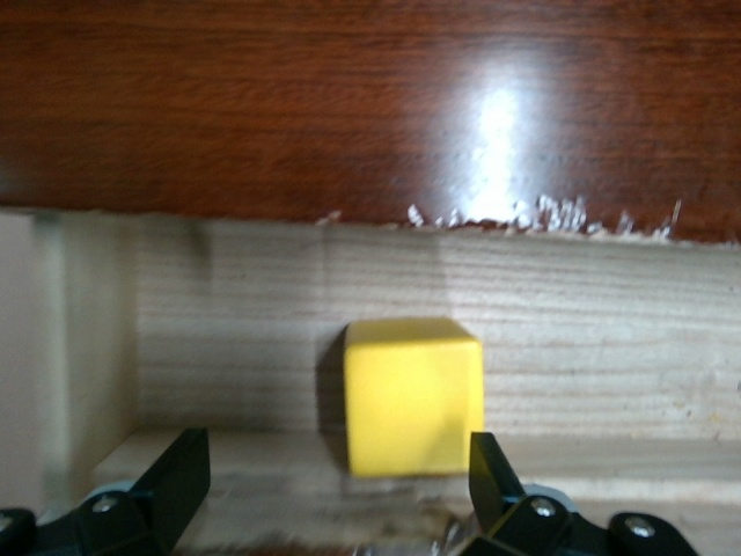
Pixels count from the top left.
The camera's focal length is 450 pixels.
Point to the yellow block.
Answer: (410, 394)
